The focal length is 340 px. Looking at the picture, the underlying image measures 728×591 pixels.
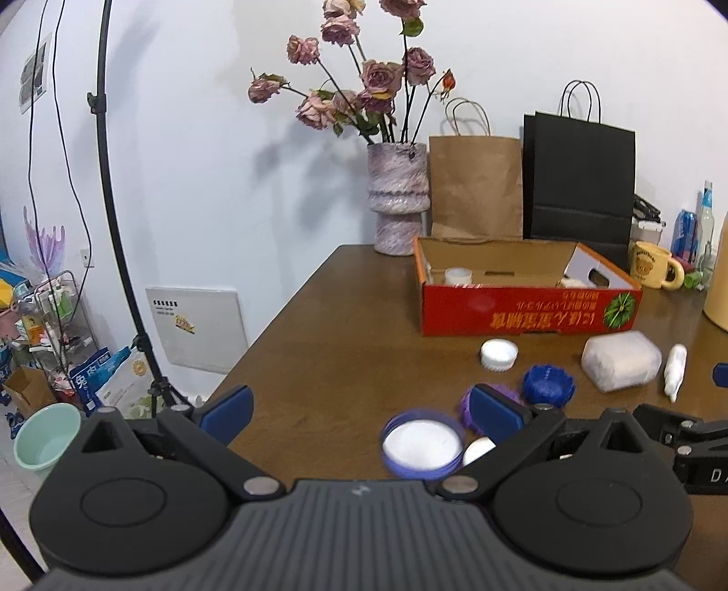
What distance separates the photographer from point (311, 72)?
2.187ft

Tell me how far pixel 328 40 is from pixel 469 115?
36.3cm

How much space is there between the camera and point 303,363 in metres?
0.371

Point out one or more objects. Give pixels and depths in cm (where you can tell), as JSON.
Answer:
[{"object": "white cap", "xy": [499, 355], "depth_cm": 33.8}, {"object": "white jar", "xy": [458, 276], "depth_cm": 54.7}, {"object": "dark blue lid", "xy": [548, 384], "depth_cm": 28.5}, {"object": "red cardboard box", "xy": [527, 309], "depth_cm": 38.0}, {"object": "white wrapped block", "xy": [620, 360], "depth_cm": 27.1}, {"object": "small white bottle", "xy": [674, 371]}]

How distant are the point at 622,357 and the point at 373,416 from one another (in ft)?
0.868

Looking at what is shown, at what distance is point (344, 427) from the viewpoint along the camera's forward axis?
0.925 ft

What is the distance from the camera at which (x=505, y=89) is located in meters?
0.598

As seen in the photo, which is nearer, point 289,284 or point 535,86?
point 535,86

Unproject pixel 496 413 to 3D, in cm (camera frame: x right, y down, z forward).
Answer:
(4.8, 3.9, 11.0)

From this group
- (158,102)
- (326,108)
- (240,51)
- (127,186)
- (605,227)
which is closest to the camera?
(326,108)

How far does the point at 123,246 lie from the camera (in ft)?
3.293

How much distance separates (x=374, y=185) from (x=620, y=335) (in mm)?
521

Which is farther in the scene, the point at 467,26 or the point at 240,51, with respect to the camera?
the point at 240,51

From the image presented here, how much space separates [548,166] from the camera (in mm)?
563

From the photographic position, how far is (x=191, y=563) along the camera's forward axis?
0.035 m

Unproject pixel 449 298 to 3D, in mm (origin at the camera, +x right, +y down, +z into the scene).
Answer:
(101, -6, 384)

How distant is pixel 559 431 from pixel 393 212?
24.26 inches

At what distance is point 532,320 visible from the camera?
1.266 ft
